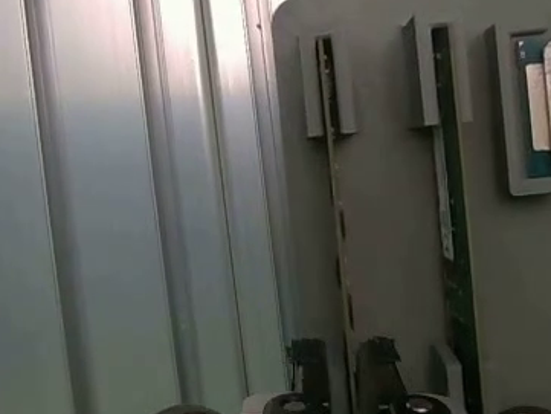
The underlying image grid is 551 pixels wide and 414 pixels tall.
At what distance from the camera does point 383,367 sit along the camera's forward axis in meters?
0.133

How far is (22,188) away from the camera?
0.225m

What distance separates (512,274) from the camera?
0.683 ft

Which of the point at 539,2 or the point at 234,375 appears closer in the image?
the point at 539,2

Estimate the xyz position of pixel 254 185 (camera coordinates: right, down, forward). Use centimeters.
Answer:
(-0.8, -0.8, 22.0)

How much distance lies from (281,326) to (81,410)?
80 mm

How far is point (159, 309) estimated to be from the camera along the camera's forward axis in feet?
0.739

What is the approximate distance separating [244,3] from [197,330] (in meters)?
0.121

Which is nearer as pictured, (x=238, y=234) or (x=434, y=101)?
(x=434, y=101)

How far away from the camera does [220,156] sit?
22.0 centimetres

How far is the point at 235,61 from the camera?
21.7 centimetres

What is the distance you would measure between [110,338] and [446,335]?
12.1 centimetres

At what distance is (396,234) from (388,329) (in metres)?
0.033

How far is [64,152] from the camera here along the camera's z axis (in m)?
0.223

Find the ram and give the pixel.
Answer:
[342, 223]

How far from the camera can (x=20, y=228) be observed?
0.741 ft

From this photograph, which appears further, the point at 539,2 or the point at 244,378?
the point at 244,378

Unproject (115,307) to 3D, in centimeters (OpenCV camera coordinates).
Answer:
(-5.8, 3.6, 22.6)
